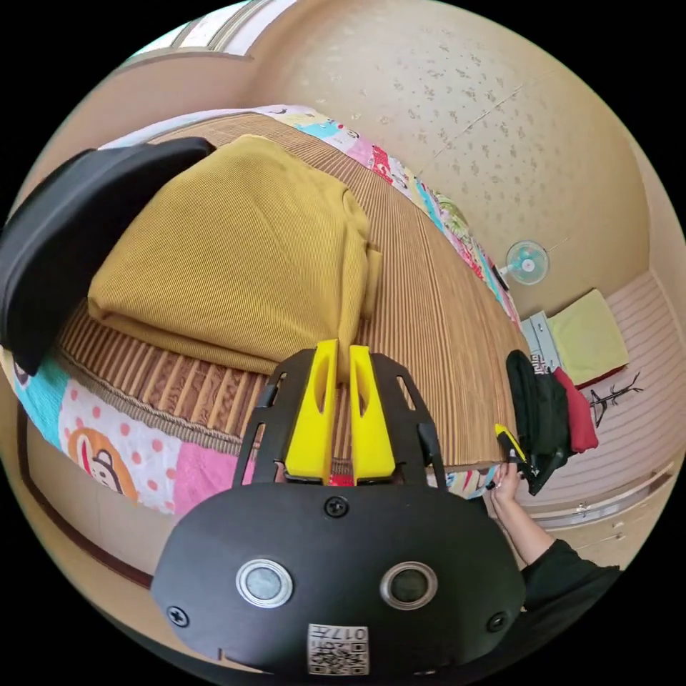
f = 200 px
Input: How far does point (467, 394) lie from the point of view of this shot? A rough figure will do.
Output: ~41 centimetres
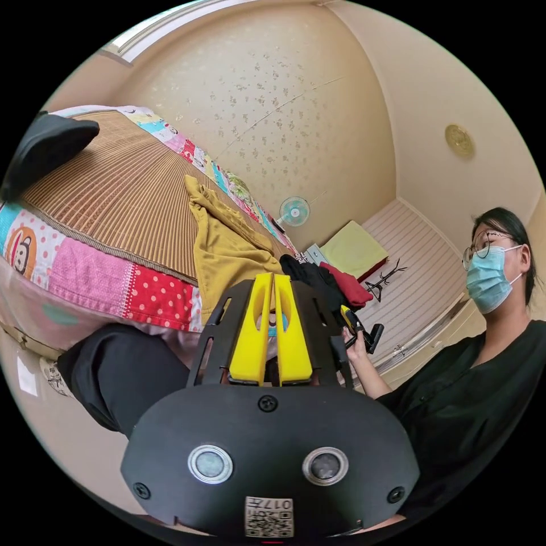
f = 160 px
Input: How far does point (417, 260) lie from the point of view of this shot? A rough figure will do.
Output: ~259 centimetres
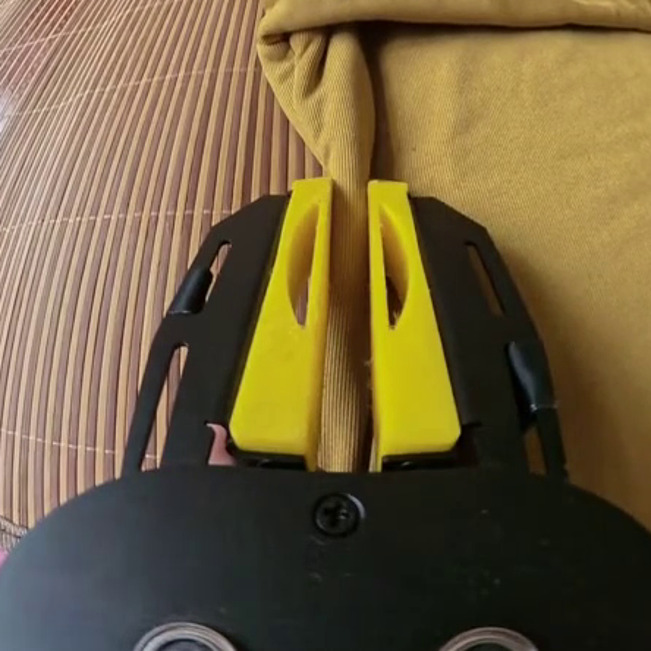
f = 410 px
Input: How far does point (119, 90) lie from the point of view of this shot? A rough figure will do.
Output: ~24 centimetres
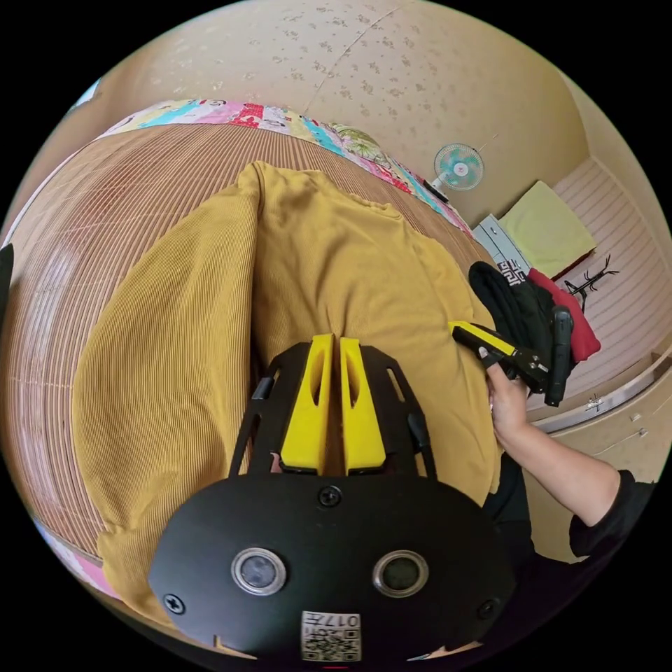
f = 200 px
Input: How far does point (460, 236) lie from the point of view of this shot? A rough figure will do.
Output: ~92 centimetres
